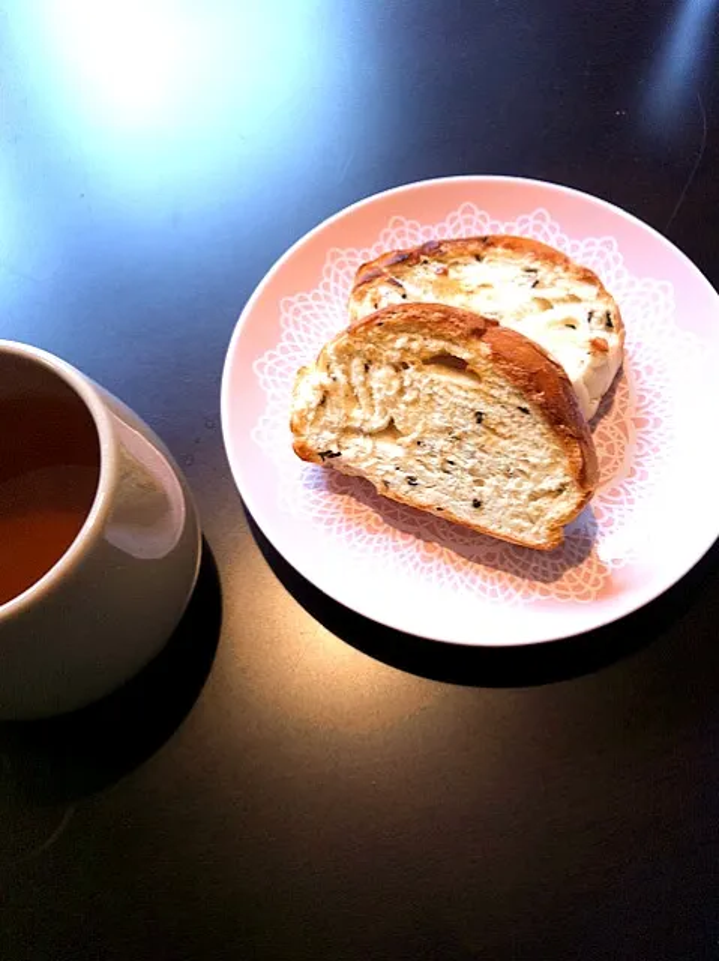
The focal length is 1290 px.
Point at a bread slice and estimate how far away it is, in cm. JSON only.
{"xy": [451, 421], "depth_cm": 41.7}
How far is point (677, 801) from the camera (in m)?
0.39
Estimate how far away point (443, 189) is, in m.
0.47
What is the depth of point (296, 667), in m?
0.41
